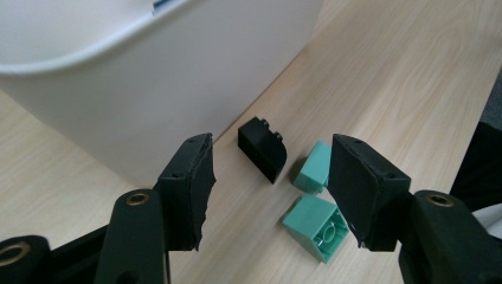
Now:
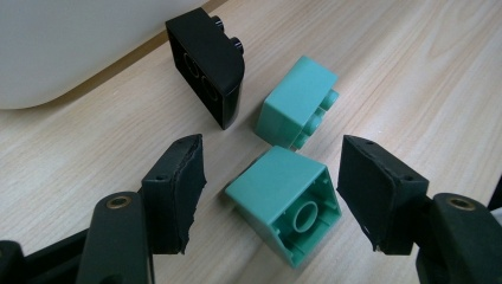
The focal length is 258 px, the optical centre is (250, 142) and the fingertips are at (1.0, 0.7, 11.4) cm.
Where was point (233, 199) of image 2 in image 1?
[285, 226]
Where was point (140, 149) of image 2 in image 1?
[226, 201]
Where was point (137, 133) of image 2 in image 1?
[222, 191]
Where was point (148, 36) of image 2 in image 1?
[222, 131]
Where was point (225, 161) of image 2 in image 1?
[277, 204]
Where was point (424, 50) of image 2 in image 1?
[393, 115]
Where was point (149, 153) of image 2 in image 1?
[231, 203]
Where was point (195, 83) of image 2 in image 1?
[254, 158]
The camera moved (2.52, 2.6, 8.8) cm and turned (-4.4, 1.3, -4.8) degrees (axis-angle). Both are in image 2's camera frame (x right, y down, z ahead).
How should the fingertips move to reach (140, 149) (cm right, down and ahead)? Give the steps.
Same point in image 1: (226, 201)
Lens distortion: small
Without the rotation = (226, 201) rotated by (4.4, -1.3, 4.8) degrees = (216, 178)
Disparity in x = 216 - 140 = 76 px
Pixels from centre = 216 - 250 = -34 px
Depth = (focal length * move right - pixels from centre * move ahead) / disparity = (258 * 2.52 - (-34) * 8.8) / 76 = (650.16 - (-299.2)) / 76 = 949.36 / 76 = 12.5 cm
Right of the camera = (x - centre x) * depth / focal length = (140 - 250) * 12.5 / 258 = -5.3 cm
Down from the camera = (y - centre y) * depth / focal length = (149 - 142) * 12.5 / 258 = 0.3 cm
Offset = (right, down, depth) - fingertips = (-5.3, 0.3, 12.5) - (1.0, 0.7, 11.4) = (-6.3, -0.4, 1.1) cm
Between the fingers? no
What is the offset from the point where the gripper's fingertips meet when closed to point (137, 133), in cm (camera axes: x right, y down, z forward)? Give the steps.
Same point in image 1: (222, 191)
Lens distortion: small
Without the rotation = (222, 191) rotated by (4.4, -1.3, 4.8) degrees = (213, 168)
Disparity in x = 213 - 137 = 76 px
Pixels from centre = 213 - 250 = -37 px
Depth = (focal length * move right - pixels from centre * move ahead) / disparity = (258 * 2.52 - (-37) * 8.8) / 76 = (650.16 - (-325.6)) / 76 = 975.76 / 76 = 12.8 cm
Right of the camera = (x - centre x) * depth / focal length = (137 - 250) * 12.8 / 258 = -5.6 cm
Down from the camera = (y - centre y) * depth / focal length = (133 - 142) * 12.8 / 258 = -0.4 cm
Offset = (right, down, depth) - fingertips = (-5.6, -0.4, 12.8) - (1.0, 0.7, 11.4) = (-6.6, -1.1, 1.4) cm
Between the fingers? no
